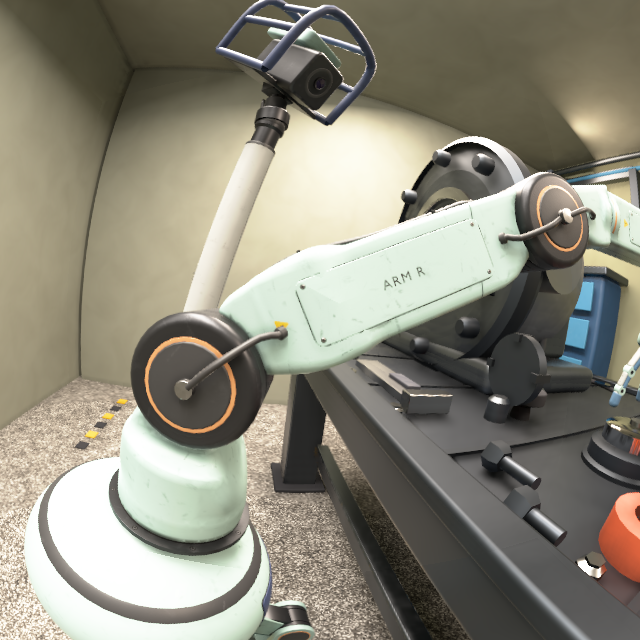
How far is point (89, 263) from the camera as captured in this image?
7.547 feet

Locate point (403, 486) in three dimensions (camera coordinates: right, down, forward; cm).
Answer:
(13.1, 26.1, 44.7)

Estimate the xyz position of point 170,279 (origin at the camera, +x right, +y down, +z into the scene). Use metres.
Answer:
(-1.254, -0.340, 2.490)

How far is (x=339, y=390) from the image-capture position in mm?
763

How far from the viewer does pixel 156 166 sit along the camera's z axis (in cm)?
232.2

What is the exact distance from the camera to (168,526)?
231 millimetres

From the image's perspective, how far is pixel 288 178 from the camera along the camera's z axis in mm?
2587

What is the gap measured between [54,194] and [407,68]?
2.931 m

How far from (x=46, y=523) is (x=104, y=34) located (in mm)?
3099

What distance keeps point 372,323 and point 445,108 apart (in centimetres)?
328.8

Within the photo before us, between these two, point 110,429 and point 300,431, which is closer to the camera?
point 300,431

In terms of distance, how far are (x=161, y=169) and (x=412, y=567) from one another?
3.209 m

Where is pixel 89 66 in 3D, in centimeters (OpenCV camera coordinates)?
(-175.8, -193.3, 145.2)

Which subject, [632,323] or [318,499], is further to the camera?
[632,323]

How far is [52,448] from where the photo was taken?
1319 mm

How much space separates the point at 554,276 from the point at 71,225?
3.065 metres

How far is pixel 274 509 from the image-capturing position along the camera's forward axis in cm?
139.1

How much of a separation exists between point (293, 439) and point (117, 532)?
4.580 ft

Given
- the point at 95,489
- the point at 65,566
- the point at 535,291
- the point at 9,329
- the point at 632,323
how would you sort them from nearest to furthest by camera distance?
1. the point at 65,566
2. the point at 95,489
3. the point at 535,291
4. the point at 9,329
5. the point at 632,323

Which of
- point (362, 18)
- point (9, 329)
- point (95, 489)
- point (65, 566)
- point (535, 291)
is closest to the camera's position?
point (65, 566)

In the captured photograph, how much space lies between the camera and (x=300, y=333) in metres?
0.253

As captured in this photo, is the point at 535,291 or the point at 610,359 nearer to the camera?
the point at 535,291

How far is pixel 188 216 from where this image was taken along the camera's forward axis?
96.56 inches
